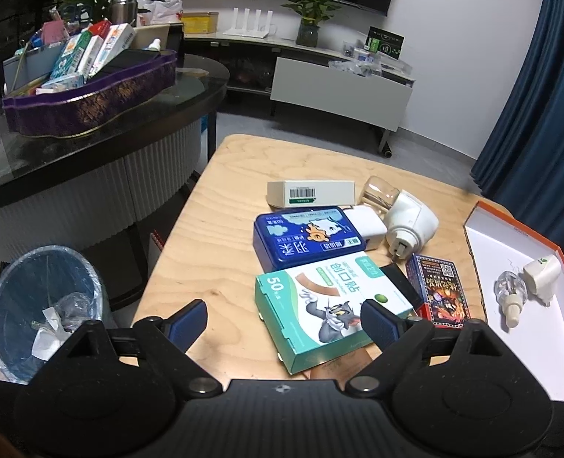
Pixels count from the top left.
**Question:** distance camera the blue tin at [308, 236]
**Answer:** Looks like 22.7 cm.

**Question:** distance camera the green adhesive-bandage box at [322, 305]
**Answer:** Looks like 17.5 cm.

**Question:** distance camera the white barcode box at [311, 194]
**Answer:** Looks like 25.2 cm.

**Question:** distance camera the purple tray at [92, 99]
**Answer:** Looks like 22.8 cm.

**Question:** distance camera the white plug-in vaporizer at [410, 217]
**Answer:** Looks like 25.7 cm.

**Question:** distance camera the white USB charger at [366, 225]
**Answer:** Looks like 25.9 cm.

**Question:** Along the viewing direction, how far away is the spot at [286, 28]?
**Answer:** Close to 124.1 cm.

